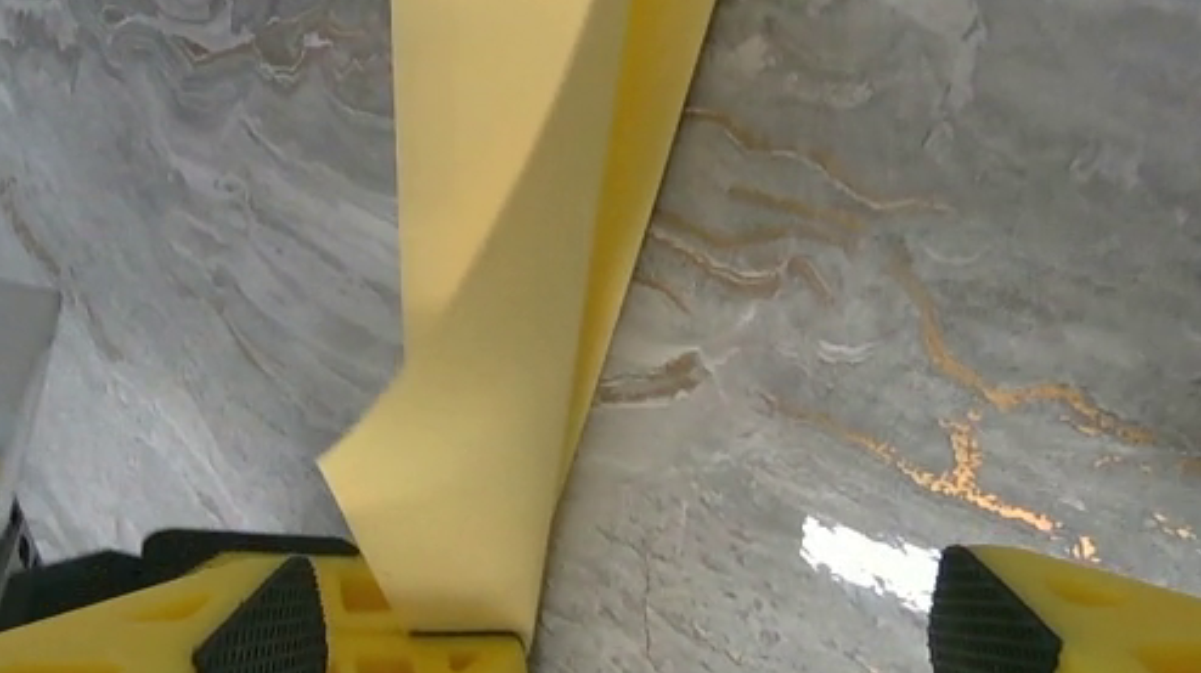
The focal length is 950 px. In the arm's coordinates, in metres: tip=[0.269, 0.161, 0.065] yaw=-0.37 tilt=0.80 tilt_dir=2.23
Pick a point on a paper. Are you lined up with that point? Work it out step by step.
Paper: pixel (545, 57)
Where the gripper would land if it went straight down: (875, 469)
Error right in the picture ≈ -0.058 m
Error up in the picture ≈ 0.062 m
Picture right, in the arm's axes = (cos(yaw), sin(yaw)) = (cos(-0.37), sin(-0.37)) = (0.932, -0.362)
Picture up, in the arm's axes = (-sin(yaw), cos(yaw)) = (0.362, 0.932)
Move = error right × picture right + error up × picture up = -0.058 × (0.932, -0.362) + 0.062 × (0.362, 0.932) = (-0.032, 0.079) m
Goal = tip + move = (0.269, 0.161) + (-0.032, 0.079) = (0.237, 0.240) m
Length of the move = √((-0.032)² + 0.079²) = 0.085 m
Lined up (within 0.02 m)? 0.085 ≥ 0.02, so no
